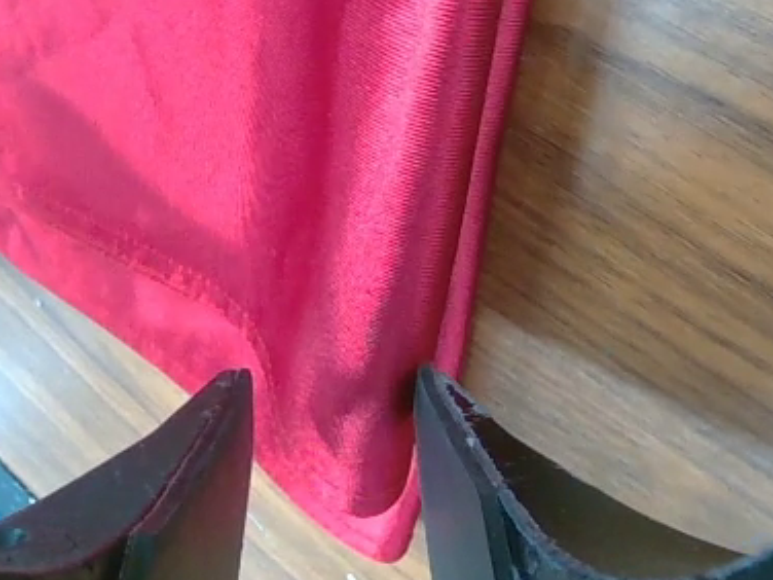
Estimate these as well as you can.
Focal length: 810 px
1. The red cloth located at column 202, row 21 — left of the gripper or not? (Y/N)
Y
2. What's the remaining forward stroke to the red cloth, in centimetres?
Approximately 7.3 centimeters
